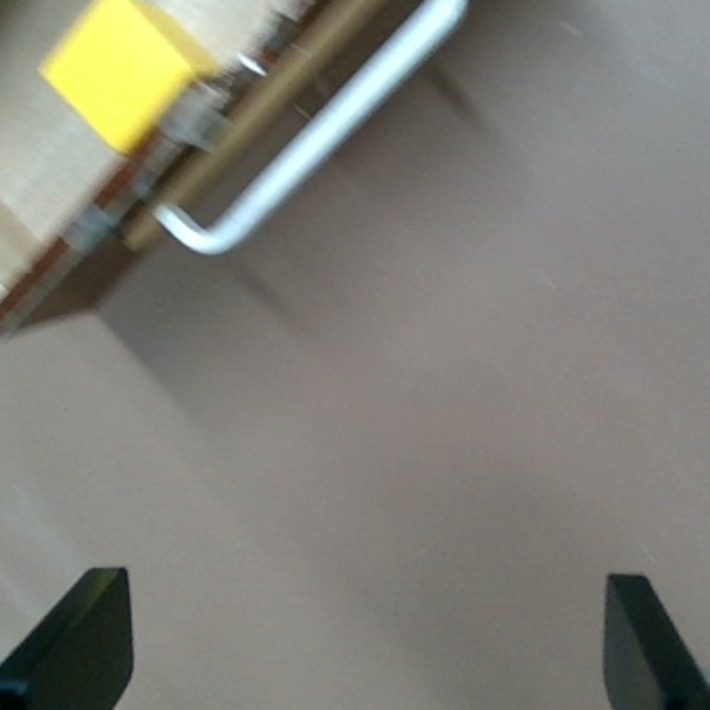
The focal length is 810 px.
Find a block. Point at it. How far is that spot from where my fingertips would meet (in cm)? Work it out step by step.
Where the fingertips would meet: pixel (376, 594), depth ≈ 16.4 cm
Block: pixel (117, 65), depth ≈ 33.3 cm
Forward = object depth - fingertip depth = 33.3 - 16.4 = 16.9 cm
Right of the fingertips ≈ -11.8 cm
Down from the fingertips ≈ -15.7 cm
Total distance = sqrt(forward^2 + right^2 + down^2) = sqrt(16.9^2 + (-11.8)^2 + (-15.7)^2) = 25.9 cm
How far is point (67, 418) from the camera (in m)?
0.54
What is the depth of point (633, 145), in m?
0.46
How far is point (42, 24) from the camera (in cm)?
38.5
